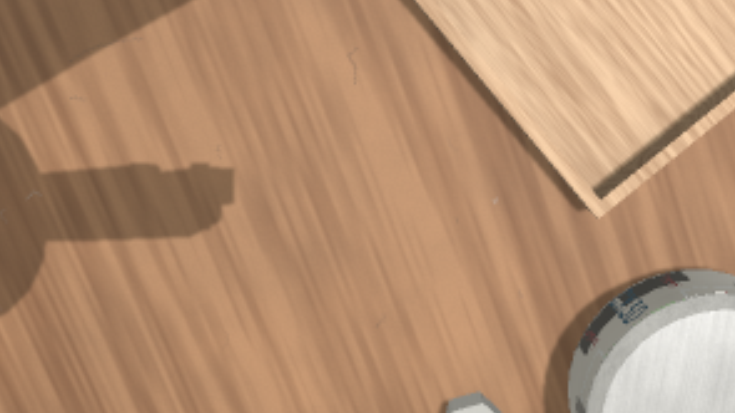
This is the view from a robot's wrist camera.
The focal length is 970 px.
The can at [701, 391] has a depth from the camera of 314 millimeters.
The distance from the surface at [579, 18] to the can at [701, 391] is 127 millimeters.
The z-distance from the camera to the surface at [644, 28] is 319 millimeters.
